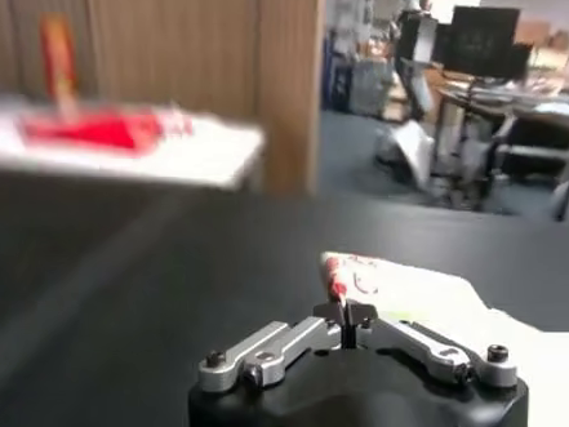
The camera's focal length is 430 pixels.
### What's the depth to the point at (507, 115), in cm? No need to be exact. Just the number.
200

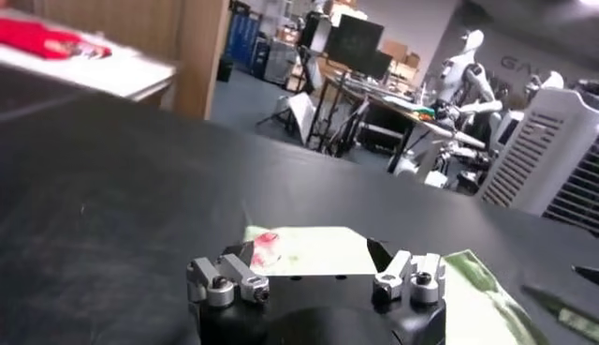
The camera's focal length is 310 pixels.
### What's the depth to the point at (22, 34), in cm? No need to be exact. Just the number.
67

